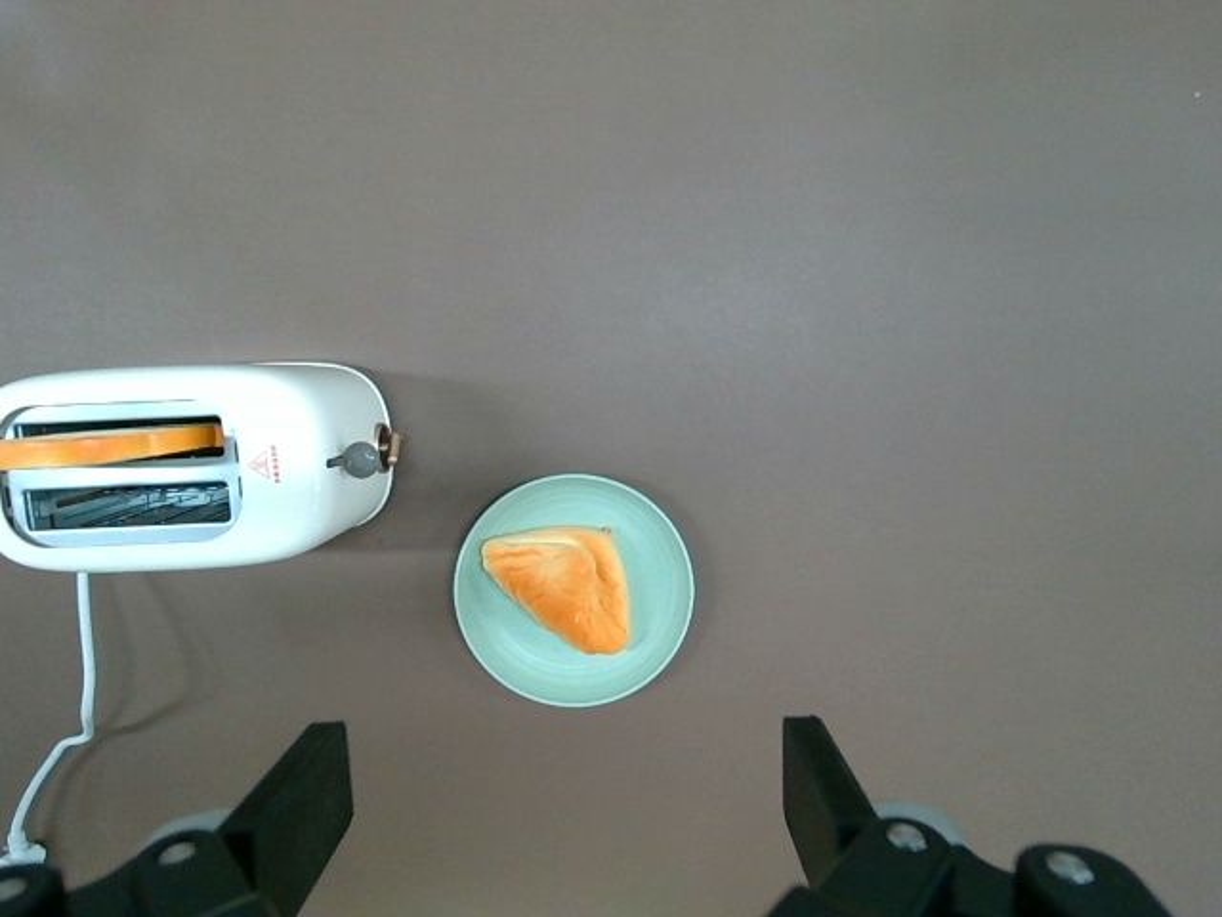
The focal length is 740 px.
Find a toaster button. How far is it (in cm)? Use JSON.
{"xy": [354, 457], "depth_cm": 49.3}
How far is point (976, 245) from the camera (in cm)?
61.8
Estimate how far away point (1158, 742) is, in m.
0.666
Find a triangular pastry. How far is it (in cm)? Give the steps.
Location: (566, 589)
Endpoints: (550, 527), (564, 641)
Span in pixels = √((564 - 550)² + (641 - 527)²) = 115 px
Physical span ≈ 9.3 cm
Depth = focal length · physical span / span in pixels = 740 · 9.3 / 115 = 59.8 cm
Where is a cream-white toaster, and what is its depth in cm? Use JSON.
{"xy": [287, 503], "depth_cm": 46.2}
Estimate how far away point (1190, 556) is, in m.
0.650
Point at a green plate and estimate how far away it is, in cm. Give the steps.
Location: (659, 640)
Endpoints: (490, 674), (658, 506)
Span in pixels = √((658 - 490)² + (674 - 506)²) = 238 px
Physical span ≈ 20.1 cm
Depth = focal length · physical span / span in pixels = 740 · 20.1 / 238 = 62.5 cm
